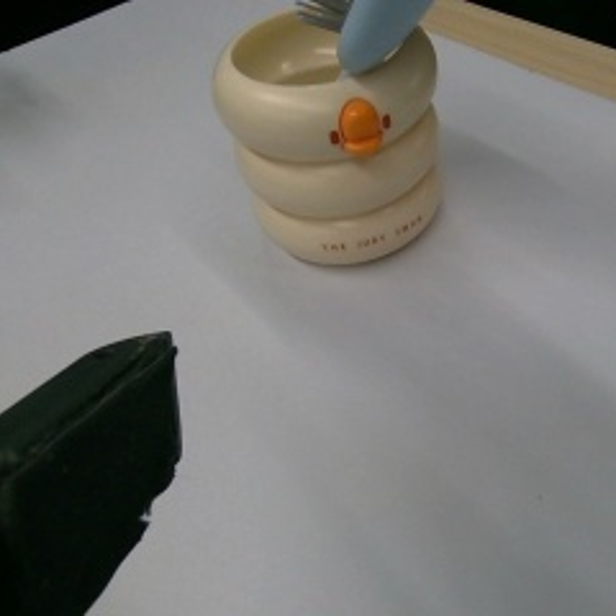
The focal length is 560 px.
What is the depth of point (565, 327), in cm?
25.5
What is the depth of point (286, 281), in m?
0.29
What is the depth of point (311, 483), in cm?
22.0
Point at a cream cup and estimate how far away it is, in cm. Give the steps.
Pixel: (288, 103)
Edges: (213, 75), (430, 105)
Apparent size = √((430 − 213)² + (105 − 75)²) = 219 px
True size ≈ 9.5 cm
Distance from the camera = focal length × true size / apparent size = 560 × 9.5 / 219 = 24.3 cm
